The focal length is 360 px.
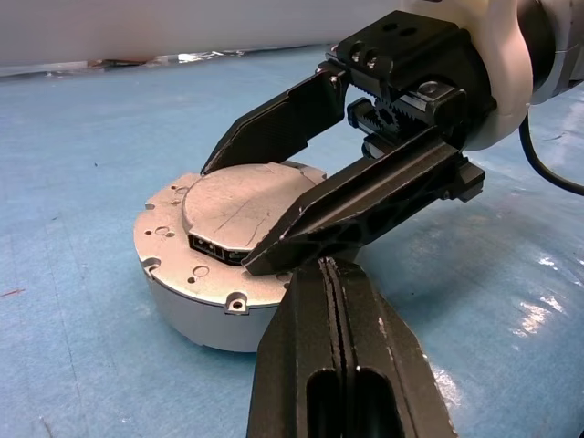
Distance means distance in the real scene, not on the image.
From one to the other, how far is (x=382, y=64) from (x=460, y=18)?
1.19 inches

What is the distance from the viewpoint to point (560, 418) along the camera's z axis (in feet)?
0.381

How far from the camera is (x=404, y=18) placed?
0.451 feet

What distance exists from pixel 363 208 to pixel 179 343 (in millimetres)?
87

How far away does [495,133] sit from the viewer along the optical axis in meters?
0.132

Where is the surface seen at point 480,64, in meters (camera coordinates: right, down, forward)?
(0.064, -0.053, 0.122)

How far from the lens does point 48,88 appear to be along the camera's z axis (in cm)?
40.3

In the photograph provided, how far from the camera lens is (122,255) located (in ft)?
0.592

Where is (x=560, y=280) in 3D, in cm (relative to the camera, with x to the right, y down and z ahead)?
(12.9, 2.9, 17.0)

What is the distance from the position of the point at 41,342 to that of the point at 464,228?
0.687ft

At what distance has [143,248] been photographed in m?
0.119

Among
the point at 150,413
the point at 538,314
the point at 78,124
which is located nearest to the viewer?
the point at 150,413

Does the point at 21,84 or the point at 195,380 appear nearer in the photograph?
the point at 195,380

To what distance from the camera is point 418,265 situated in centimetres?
17.5

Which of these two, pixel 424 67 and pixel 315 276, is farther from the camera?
pixel 424 67

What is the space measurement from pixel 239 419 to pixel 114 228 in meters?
0.134

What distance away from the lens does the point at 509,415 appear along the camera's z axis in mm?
115
